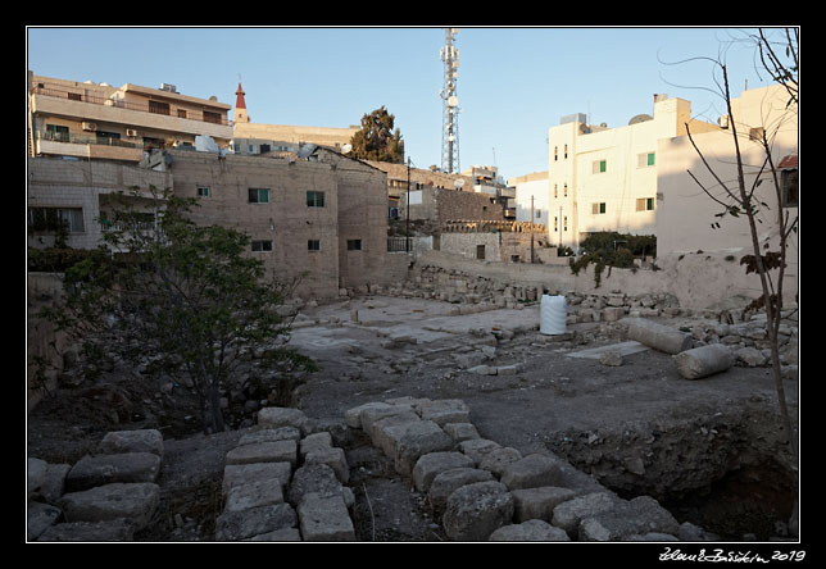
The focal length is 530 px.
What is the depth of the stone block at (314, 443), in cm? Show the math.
Opposite edges: (299, 449), (332, 437)
True size ~ 35.9 cm
Size in the image = sqrt((332 - 299)**2 + (449 - 437)**2) = 35 px
Distance from the camera = focal length * true size / size in the image = 530 * 35.9 / 35 = 543.6 cm
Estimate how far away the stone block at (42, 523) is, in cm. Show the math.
Opposite edges: (33, 502), (33, 540)
True size ~ 28.3 cm
Size in the image = 540 - 502 = 38 px
Distance from the camera = focal length * true size / size in the image = 530 * 28.3 / 38 = 394.7 cm
